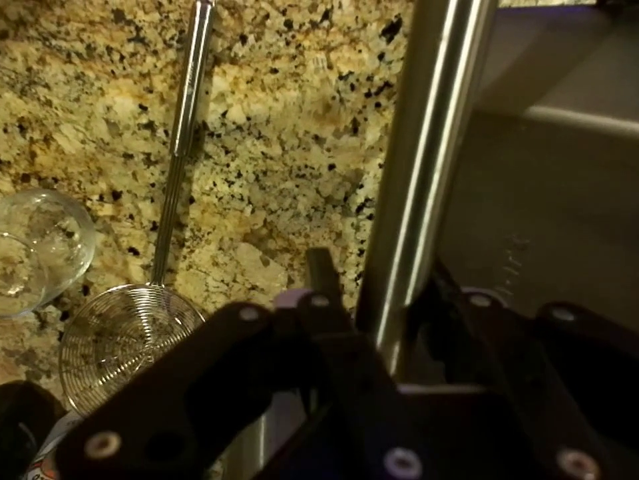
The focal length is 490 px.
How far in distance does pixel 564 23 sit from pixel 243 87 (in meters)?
0.244

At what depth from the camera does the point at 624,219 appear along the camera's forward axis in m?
0.212

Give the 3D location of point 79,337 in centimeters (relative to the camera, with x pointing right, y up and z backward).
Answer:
(-23.7, -9.6, -46.5)

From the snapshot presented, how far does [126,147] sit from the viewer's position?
409 mm

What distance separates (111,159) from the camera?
41.1 cm

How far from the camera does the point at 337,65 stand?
402 mm

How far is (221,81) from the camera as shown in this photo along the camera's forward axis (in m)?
0.398

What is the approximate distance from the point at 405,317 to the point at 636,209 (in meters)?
0.126

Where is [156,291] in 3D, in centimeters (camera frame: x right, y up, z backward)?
(-15.4, -4.8, -45.0)

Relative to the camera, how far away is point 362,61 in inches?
15.86

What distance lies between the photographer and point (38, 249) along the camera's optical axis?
1.392ft

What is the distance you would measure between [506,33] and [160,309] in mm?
367

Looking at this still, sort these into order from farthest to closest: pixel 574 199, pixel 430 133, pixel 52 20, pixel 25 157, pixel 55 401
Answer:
1. pixel 55 401
2. pixel 25 157
3. pixel 52 20
4. pixel 574 199
5. pixel 430 133

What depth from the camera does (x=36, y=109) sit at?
0.392 metres

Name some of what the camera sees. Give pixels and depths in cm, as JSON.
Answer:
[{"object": "bar", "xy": [429, 146], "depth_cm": 13.2}]

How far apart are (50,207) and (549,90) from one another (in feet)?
1.265

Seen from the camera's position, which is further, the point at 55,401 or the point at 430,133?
the point at 55,401

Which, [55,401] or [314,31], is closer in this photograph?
[314,31]
